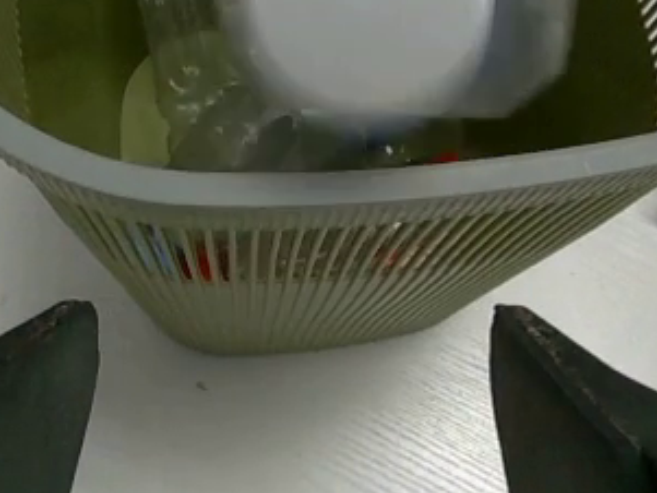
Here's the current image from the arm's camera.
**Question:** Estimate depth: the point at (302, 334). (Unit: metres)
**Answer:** 0.37 metres.

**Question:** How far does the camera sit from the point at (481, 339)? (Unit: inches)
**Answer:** 19 inches.

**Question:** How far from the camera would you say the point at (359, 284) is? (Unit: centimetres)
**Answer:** 26 centimetres.

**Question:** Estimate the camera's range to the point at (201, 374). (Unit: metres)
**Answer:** 0.45 metres.

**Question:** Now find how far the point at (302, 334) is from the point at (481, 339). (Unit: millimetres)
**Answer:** 140 millimetres.

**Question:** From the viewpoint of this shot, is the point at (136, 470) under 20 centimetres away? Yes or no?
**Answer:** No.

